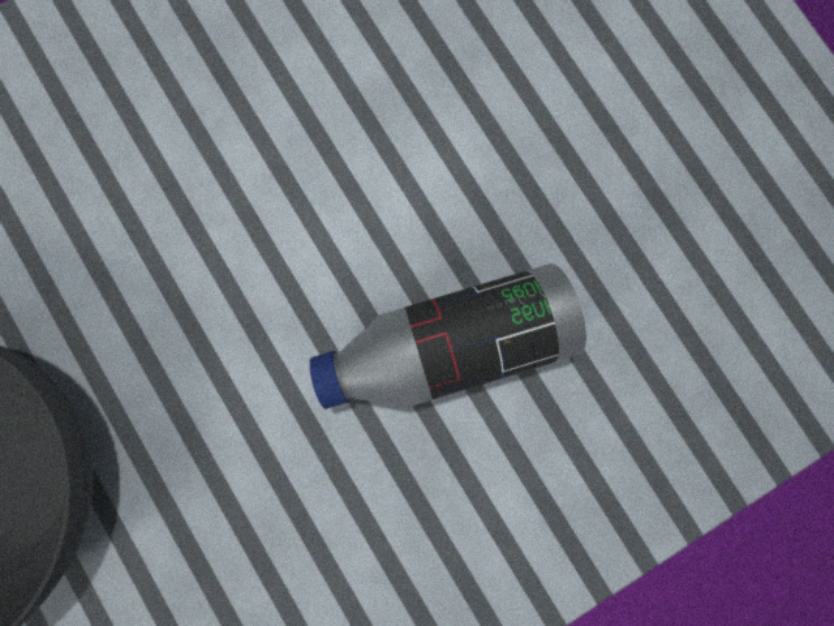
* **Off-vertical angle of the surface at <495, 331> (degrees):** 88
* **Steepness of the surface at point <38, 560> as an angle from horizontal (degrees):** 32
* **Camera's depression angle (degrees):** 85
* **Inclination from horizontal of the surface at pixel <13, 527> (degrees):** 0
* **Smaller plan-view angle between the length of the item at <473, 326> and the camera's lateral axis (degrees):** 17
